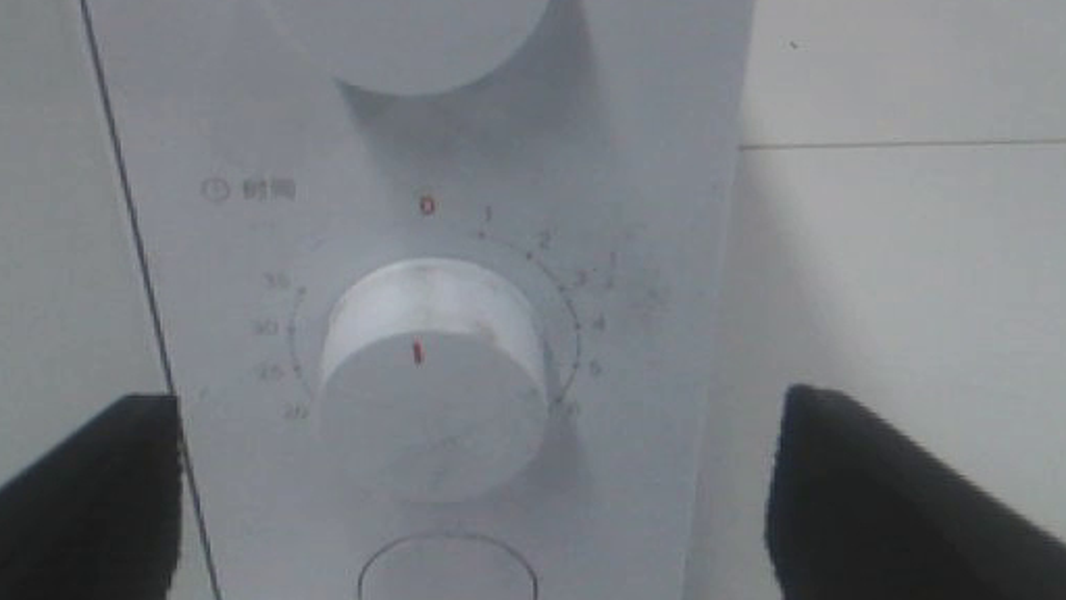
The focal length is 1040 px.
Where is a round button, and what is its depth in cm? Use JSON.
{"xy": [446, 592], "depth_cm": 20.4}
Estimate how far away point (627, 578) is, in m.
0.203
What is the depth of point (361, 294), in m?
0.162
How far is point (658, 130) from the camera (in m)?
0.152
